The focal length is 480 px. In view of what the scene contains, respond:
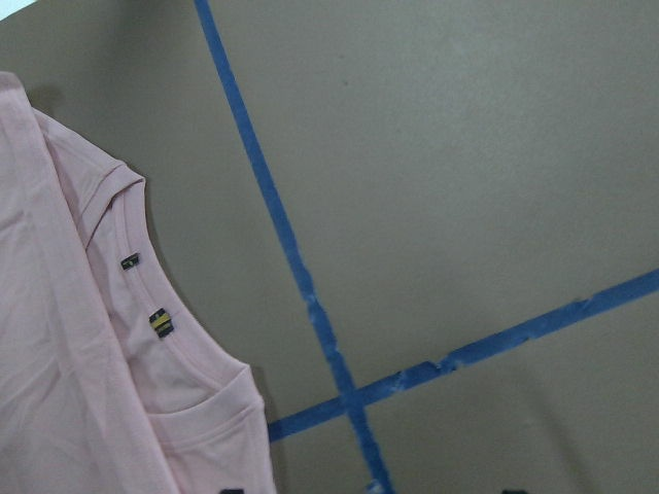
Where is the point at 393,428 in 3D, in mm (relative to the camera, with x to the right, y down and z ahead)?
(33, 96, 250)

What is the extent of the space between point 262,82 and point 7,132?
0.212m

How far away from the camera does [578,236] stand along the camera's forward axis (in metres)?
0.253

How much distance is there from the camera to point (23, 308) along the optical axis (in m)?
0.329

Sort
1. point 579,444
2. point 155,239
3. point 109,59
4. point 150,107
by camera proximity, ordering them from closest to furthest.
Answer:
point 579,444 → point 155,239 → point 150,107 → point 109,59

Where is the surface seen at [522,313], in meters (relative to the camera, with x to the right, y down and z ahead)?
(0.100, 0.036, 0.250)

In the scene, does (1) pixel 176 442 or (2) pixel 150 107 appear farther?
(2) pixel 150 107

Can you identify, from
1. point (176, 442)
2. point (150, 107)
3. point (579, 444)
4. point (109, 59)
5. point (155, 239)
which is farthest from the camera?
point (109, 59)

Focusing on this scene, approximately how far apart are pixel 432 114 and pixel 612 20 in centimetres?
11.7

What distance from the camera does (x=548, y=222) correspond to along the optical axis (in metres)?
0.259

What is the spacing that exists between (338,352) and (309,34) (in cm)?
21.7

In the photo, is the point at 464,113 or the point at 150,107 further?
the point at 150,107

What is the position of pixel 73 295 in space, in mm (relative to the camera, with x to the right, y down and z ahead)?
(-170, 33, 314)

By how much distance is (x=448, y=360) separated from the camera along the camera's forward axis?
0.252 meters

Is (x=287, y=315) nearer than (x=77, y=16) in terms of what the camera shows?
Yes

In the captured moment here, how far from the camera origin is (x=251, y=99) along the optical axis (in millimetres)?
328

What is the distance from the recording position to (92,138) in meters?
0.355

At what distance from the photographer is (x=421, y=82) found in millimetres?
299

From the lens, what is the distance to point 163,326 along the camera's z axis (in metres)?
0.297

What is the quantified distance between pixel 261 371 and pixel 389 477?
9.0cm

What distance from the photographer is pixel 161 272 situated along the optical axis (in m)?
0.309

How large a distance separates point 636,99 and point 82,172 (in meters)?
0.362

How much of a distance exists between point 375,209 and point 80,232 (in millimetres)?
209
